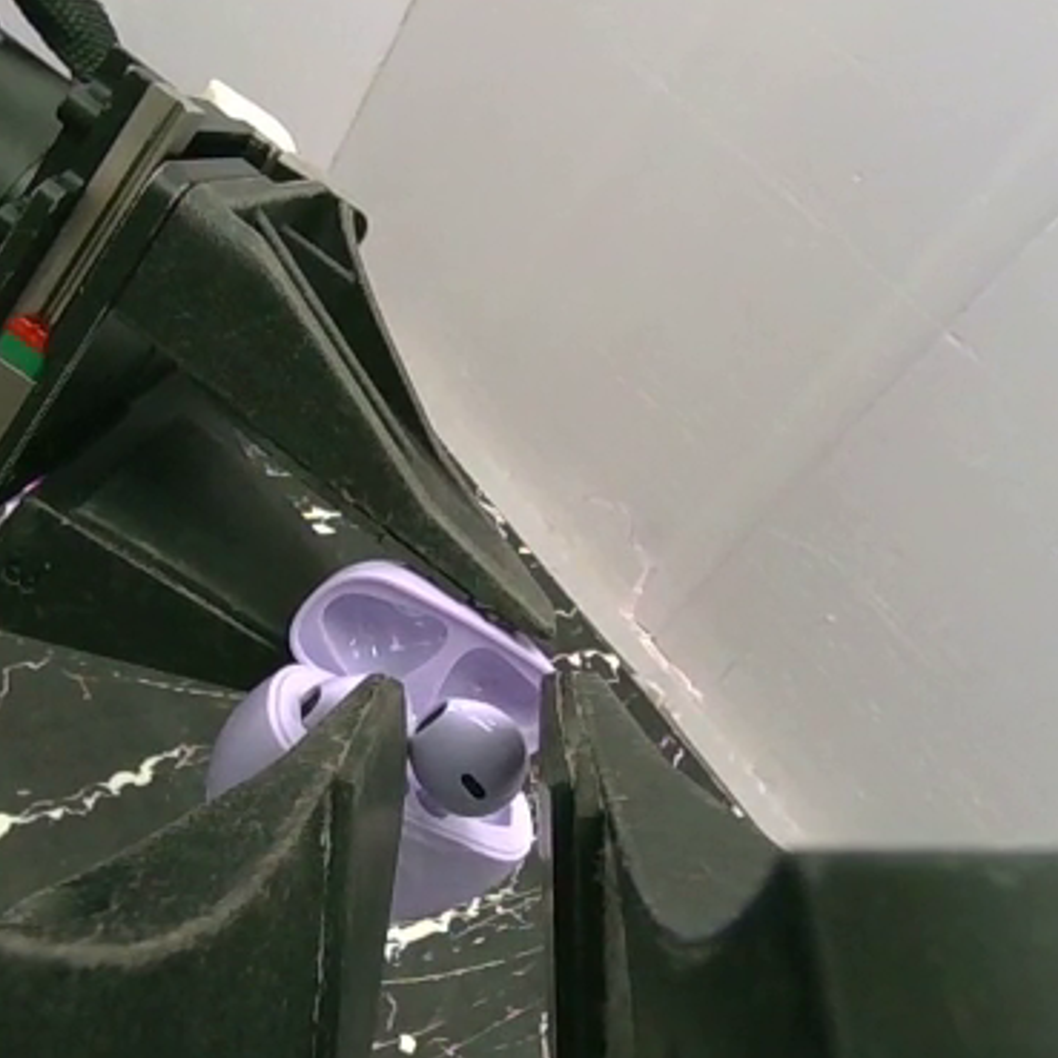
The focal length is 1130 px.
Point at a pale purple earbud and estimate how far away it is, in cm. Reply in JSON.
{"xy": [468, 755], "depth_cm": 15.4}
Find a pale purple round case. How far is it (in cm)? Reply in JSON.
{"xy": [374, 617], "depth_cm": 16.7}
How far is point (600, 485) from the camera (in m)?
0.665
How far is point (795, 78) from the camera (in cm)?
58.0
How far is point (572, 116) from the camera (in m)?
0.662
